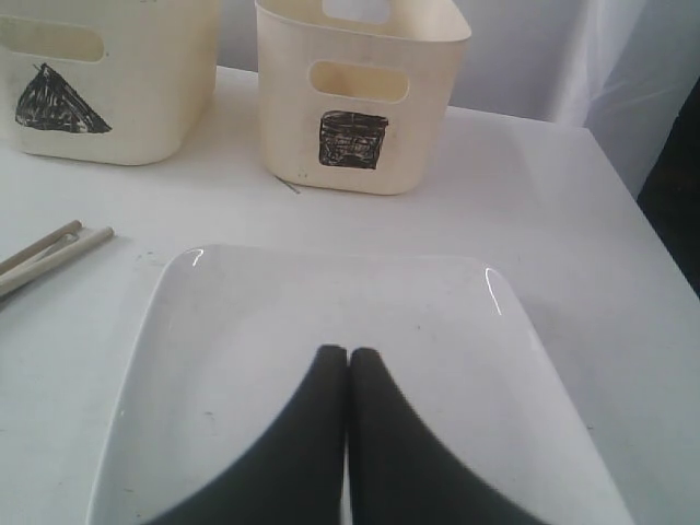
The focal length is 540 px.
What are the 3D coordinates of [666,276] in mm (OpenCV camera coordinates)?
(272, 33, 465)

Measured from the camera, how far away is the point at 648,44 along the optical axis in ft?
2.159

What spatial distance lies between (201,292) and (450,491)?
330 millimetres

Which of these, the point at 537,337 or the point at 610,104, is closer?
the point at 537,337

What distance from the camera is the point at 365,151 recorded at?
479 mm

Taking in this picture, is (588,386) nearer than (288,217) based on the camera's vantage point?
Yes

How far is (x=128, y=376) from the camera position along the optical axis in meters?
0.308

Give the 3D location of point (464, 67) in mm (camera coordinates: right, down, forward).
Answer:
(160, -235, 747)

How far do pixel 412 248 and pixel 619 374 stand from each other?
0.577 ft

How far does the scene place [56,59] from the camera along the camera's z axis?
1.417 feet

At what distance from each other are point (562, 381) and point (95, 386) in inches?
11.28

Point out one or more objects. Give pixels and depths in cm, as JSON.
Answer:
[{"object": "white plate", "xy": [275, 329], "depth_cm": 35.8}]

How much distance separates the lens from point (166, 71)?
461 millimetres

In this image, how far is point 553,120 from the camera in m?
0.786

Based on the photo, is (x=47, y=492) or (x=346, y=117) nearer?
(x=47, y=492)

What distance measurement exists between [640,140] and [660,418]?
479mm

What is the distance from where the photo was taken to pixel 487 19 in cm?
70.9

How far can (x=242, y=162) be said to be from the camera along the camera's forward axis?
1.784ft
